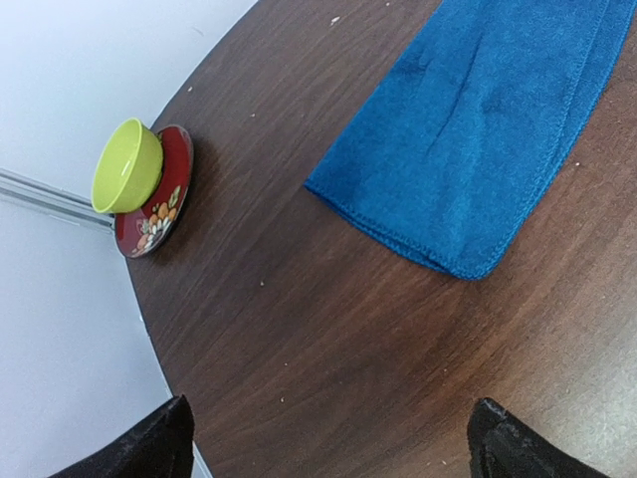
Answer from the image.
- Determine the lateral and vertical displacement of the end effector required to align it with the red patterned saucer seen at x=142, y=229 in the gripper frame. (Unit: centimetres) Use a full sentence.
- The gripper should go 21.2 cm to the left and 3.3 cm down.
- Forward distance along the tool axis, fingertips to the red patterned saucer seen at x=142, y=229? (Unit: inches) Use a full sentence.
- Moving straight along its axis, the tool tip reaches the level of the red patterned saucer seen at x=142, y=229 after 10.0 in.
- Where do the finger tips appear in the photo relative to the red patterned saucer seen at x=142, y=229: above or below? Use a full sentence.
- The finger tips appear below the red patterned saucer seen at x=142, y=229 in the photo.
